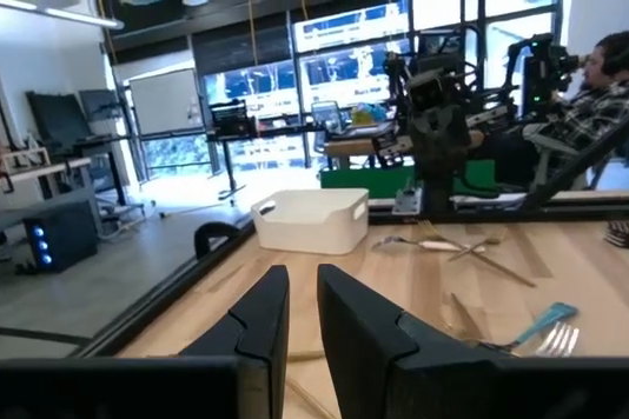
Question: If you pull the turquoise handle toward the centre of the photo, on which side of it are you, right or left?
Options: right | left
Answer: left

Question: If the image were rotated 180 degrees, which side would the turquoise handle be on, left or right?
Options: left | right
Answer: left

